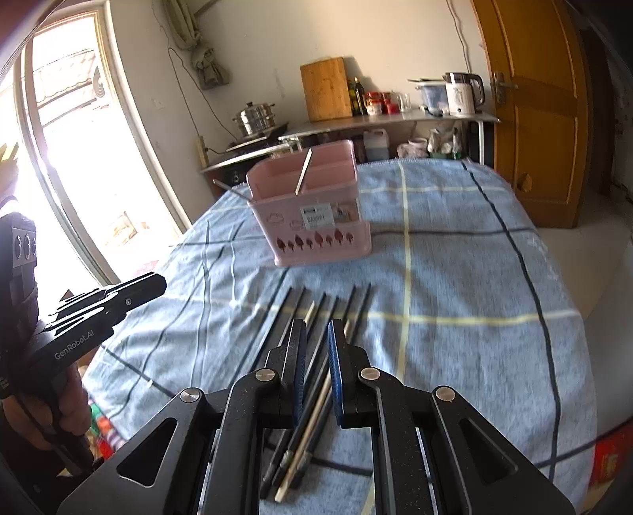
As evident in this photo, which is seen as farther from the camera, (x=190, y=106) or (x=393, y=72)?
(x=190, y=106)

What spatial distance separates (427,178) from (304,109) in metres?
1.42

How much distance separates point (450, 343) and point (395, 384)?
172mm

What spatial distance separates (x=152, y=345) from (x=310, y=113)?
1659 mm

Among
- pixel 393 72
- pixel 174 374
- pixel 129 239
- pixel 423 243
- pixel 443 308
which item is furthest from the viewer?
pixel 129 239

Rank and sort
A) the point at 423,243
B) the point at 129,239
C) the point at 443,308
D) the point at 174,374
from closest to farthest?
the point at 443,308, the point at 174,374, the point at 423,243, the point at 129,239

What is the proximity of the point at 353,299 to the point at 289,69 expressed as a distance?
1758mm

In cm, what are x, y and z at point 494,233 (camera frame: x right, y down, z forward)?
(26.6, -4.9, 28.7)

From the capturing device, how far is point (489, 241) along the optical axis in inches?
10.98

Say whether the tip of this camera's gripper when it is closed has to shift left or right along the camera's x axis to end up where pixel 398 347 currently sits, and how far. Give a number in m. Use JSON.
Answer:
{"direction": "right", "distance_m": 0.080}

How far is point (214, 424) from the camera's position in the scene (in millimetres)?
63

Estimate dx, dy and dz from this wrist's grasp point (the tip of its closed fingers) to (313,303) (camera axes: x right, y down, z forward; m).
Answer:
(-0.003, 0.009, 0.164)

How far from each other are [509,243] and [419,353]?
0.22 metres

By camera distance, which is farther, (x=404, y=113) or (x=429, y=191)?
(x=404, y=113)

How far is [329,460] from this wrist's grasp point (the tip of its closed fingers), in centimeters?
12.7

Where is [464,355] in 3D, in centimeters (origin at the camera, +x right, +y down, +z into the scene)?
(14.1, 8.4, 18.7)

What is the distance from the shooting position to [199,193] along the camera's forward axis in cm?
151.4

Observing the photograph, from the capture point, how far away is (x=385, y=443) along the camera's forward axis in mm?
48

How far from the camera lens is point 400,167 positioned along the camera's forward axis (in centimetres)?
53.0

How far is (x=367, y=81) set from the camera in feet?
4.04

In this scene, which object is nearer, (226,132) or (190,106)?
(190,106)

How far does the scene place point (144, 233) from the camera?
3.17 meters

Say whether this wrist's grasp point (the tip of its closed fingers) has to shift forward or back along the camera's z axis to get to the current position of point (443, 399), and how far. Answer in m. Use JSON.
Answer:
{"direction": "back", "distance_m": 0.068}

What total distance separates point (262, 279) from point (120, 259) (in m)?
3.70

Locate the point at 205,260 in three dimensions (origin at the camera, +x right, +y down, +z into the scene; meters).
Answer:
(-0.217, -0.012, 0.449)

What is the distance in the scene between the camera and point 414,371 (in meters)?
0.19

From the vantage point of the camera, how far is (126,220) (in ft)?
10.49
